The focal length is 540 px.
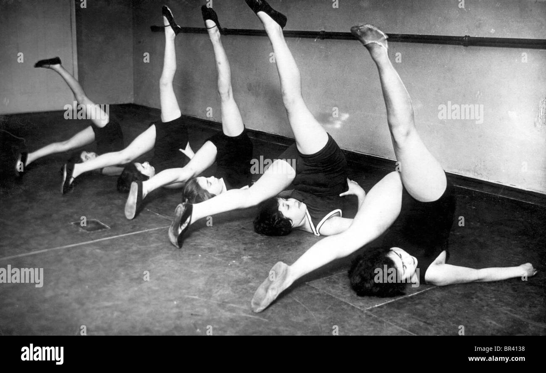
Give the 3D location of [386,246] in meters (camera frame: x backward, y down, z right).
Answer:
(-2.43, 0.27, 0.51)

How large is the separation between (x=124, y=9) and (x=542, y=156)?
5530mm

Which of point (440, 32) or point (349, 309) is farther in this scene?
point (440, 32)

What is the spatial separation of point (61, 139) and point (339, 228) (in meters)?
3.43

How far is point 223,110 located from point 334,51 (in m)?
1.84

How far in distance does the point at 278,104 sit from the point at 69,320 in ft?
12.6

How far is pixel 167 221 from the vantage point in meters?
3.31

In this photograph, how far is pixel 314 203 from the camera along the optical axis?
305cm

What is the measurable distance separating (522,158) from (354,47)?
1.73 meters

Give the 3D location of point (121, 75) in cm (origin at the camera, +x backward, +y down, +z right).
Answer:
(-735, -151, -206)

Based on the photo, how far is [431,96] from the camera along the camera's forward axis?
4352mm

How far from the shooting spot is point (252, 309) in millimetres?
2232

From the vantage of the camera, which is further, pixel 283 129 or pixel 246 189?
pixel 283 129

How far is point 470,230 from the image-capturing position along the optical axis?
325 centimetres

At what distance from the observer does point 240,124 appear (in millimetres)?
3525

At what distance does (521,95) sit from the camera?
387 centimetres

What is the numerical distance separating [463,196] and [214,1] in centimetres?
367

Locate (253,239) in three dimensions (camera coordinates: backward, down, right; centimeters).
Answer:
(-306, 30, -11)

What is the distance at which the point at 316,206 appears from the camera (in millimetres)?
3045

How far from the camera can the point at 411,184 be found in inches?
92.7
